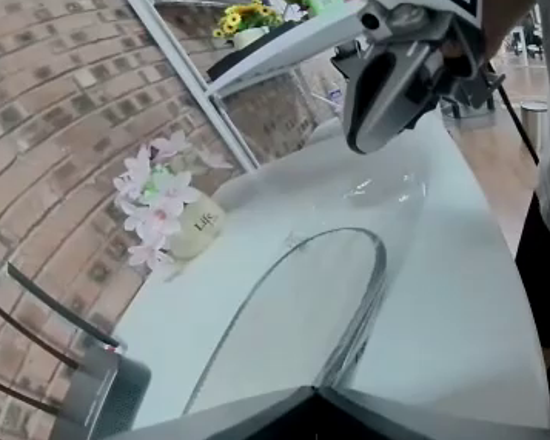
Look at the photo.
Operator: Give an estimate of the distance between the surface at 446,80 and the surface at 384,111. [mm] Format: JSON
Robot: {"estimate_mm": 67}
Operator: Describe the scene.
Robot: A white table stands beside a brick-patterned wall, with a pot of pale pink flowers and a dark device with black antenna-like rods on it. A clear, transparent item with a dark curved edge lies on the table, and a grey mechanical gripper reaches in from above. Yellow flowers sit on a raised white surface at the top, and a wooden-looking floor shows to the right.
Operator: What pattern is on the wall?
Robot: A brick pattern
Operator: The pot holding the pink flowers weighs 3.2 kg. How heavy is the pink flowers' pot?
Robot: The pot weighs 3.2 kg.
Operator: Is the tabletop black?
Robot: No, it's white.
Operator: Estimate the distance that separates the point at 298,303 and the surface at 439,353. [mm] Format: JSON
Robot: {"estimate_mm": 126}
